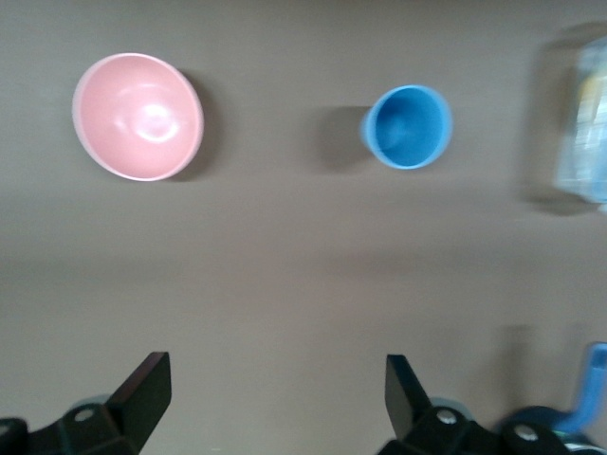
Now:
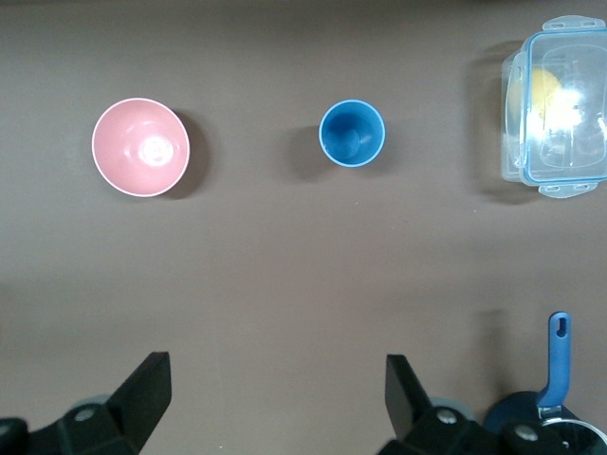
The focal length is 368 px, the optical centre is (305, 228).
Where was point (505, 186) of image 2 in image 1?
[555, 194]
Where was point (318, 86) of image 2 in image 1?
[361, 57]
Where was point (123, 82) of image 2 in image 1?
[115, 28]
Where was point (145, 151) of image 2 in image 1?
[142, 121]
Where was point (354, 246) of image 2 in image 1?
[382, 250]
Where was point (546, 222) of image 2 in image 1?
[592, 236]
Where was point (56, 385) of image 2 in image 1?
[29, 384]
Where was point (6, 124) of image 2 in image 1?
out of view
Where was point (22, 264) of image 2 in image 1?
out of view
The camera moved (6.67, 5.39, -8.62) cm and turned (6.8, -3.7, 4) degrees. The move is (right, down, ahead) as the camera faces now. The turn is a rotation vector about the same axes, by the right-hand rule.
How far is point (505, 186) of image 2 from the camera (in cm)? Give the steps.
In image 1: (555, 194)
Lens distortion: small
With the camera's turn undone = (555, 194) rotated by (-6.8, 3.7, -4) degrees = (588, 218)
Shift in x = 588 − 505 = 83 px
Pixels from centre = 588 − 305 = 283 px
Depth = (focal length × move right − pixels from centre × move ahead) / shift = (368 × 6.67 − 283 × (-8.62)) / 83 = (2454.56 − (-2439.46)) / 83 = 4894.02 / 83 = 59.0 cm
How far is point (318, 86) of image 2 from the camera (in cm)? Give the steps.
In image 1: (361, 57)
Lens distortion: small
With the camera's turn undone = (361, 57) rotated by (-6.8, 3.7, -4) degrees = (372, 102)
Shift in x = 372 − 318 = 54 px
Pixels from centre = 372 − 305 = 67 px
Depth = (focal length × move right − pixels from centre × move ahead) / shift = (368 × 6.67 − 67 × (-8.62)) / 54 = (2454.56 − (-577.54)) / 54 = 3032.1 / 54 = 56.1 cm
